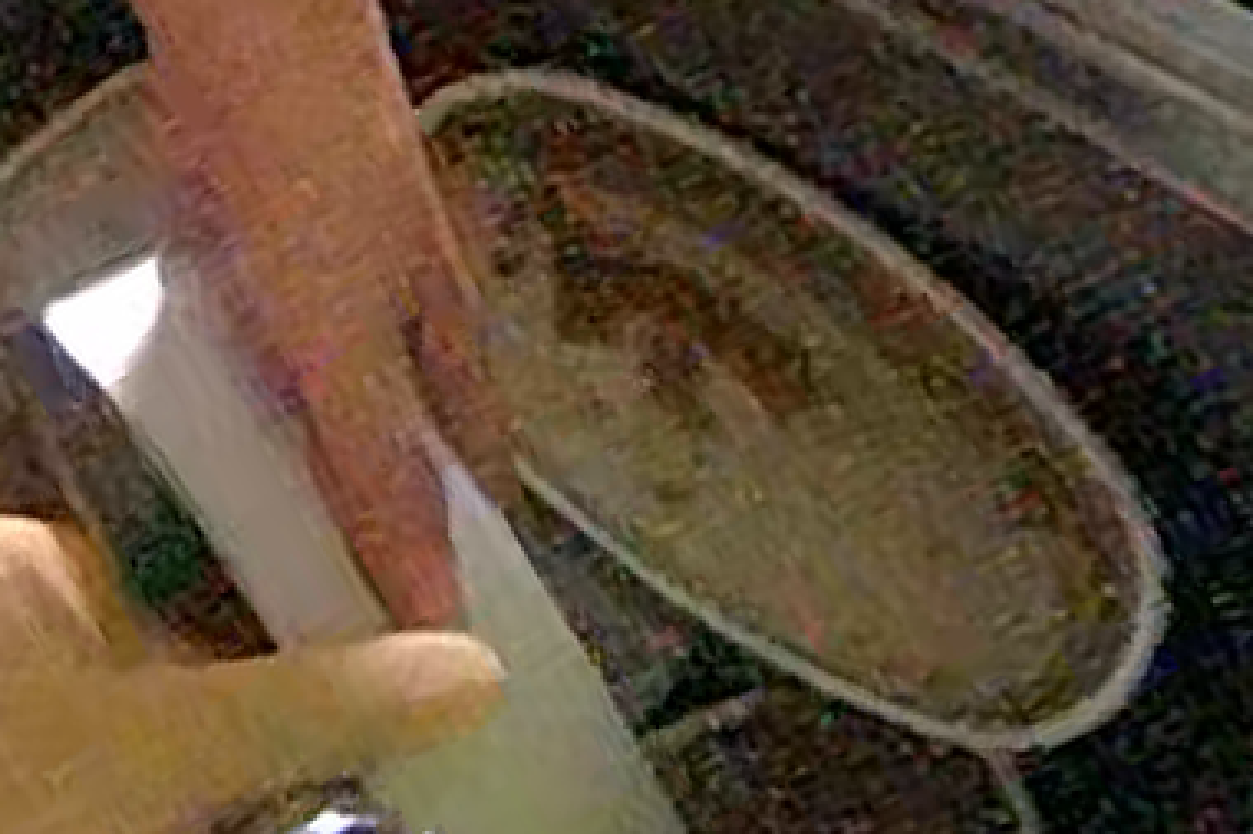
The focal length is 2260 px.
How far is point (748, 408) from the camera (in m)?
0.58
